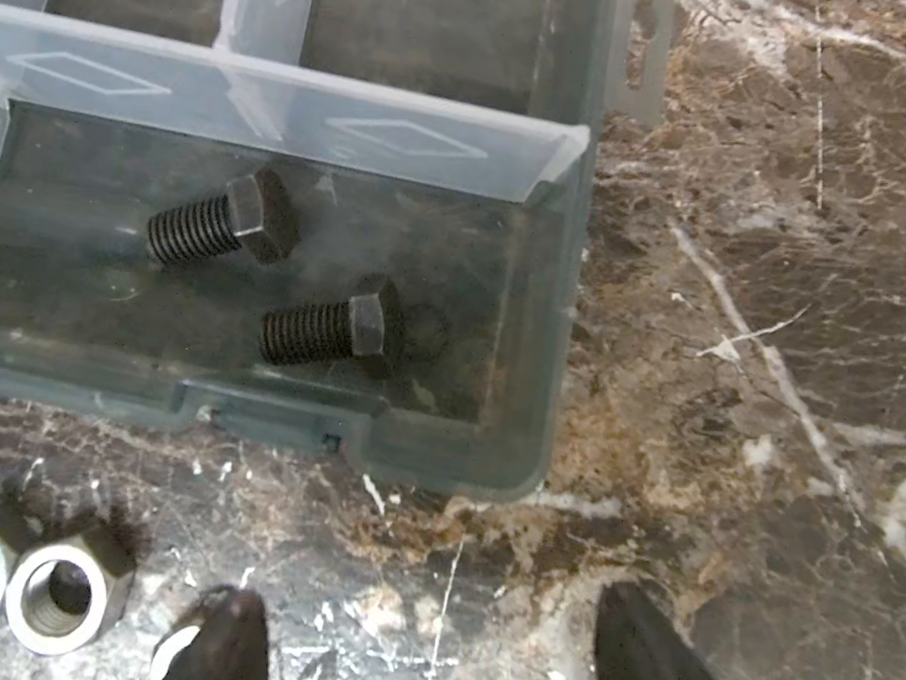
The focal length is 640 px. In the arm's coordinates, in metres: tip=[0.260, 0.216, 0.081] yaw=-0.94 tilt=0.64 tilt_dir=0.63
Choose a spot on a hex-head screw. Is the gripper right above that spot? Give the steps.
Hex-head screw: pixel (250, 217)
Going straight down, the gripper lands at: (428, 516)
Error right in the picture ≈ -0.042 m
Error up in the picture ≈ 0.068 m
Picture right, in the arm's axes = (cos(yaw), sin(yaw)) = (cos(-0.94), sin(-0.94)) = (0.590, -0.808)
Picture up, in the arm's axes = (-sin(yaw), cos(yaw)) = (0.808, 0.590)
Move = error right · picture right + error up · picture up = -0.042 · (0.590, -0.808) + 0.068 · (0.808, 0.590) = (0.030, 0.074) m
New position = tip + move = (0.260, 0.216) + (0.030, 0.074) = (0.290, 0.290) m
Distance to move = √(0.030² + 0.074²) = 0.080 m
Lined up (within 0.02 m)? 0.080 ≥ 0.02, so no
